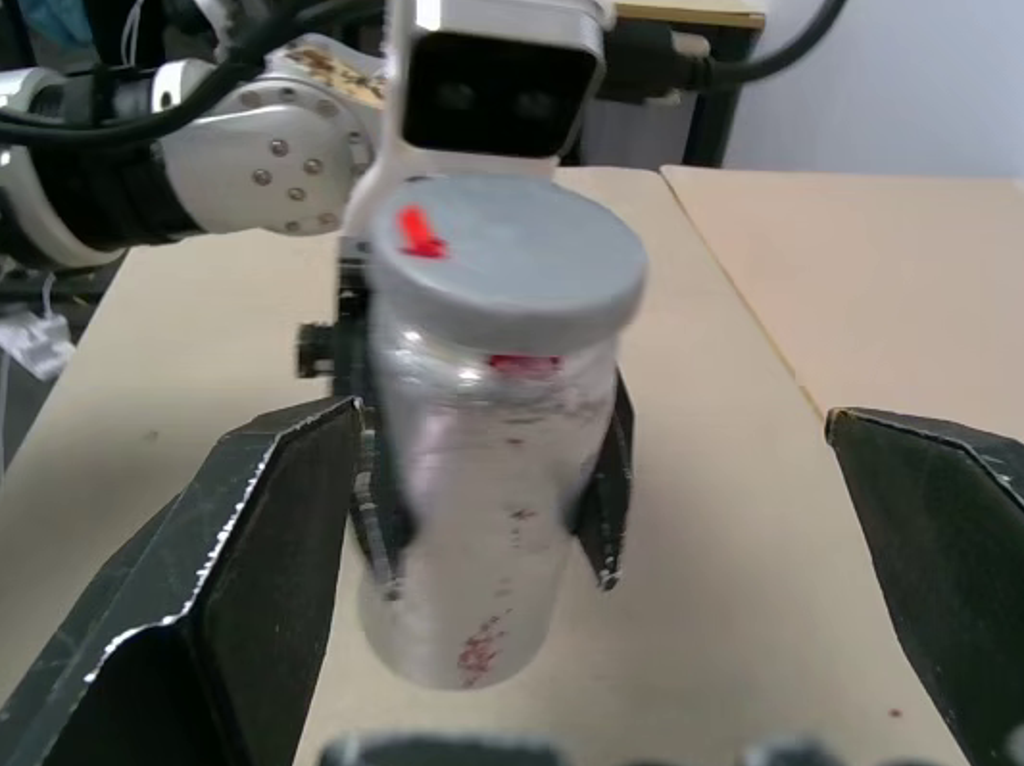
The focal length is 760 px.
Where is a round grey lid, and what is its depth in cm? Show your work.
Pixel: (500, 263)
Endpoints: (372, 258), (644, 272)
Size in pixels = sqrt((644 - 372)^2 + (272 - 258)^2) = 272 px
Real size ≈ 4.6 cm
Distance = focal length * real size / size in pixels = 760 * 4.6 / 272 = 12.9 cm
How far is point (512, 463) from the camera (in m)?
0.14
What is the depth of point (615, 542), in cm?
16.1
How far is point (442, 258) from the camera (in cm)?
12.7
